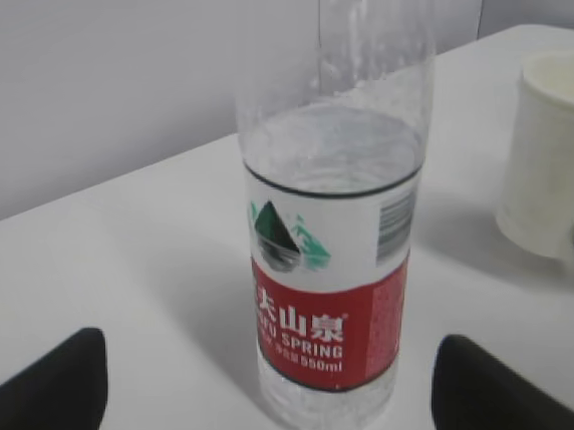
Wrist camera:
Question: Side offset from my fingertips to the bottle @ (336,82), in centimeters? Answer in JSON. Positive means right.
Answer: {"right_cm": 6.4}

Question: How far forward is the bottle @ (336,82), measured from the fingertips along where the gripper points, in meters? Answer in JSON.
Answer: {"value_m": 0.399}

